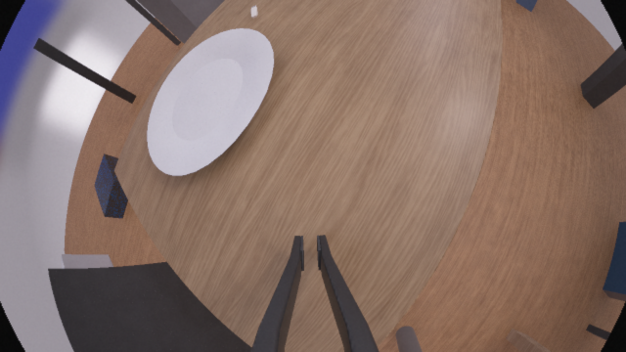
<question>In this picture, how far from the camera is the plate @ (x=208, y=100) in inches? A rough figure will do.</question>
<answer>9 inches</answer>
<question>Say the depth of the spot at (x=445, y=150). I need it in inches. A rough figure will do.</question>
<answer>6 inches</answer>
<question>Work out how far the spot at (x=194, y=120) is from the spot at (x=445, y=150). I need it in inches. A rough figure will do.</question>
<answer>11 inches</answer>
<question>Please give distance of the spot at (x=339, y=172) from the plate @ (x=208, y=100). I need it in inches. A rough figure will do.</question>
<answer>8 inches</answer>
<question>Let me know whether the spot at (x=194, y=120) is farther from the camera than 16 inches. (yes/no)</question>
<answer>no</answer>
